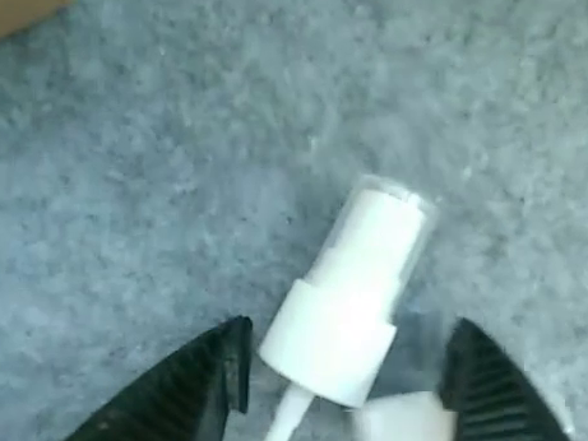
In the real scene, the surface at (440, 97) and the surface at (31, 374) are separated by 104 millimetres, point to point.
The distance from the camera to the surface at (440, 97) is 120 millimetres.
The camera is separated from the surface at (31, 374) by 123 millimetres.
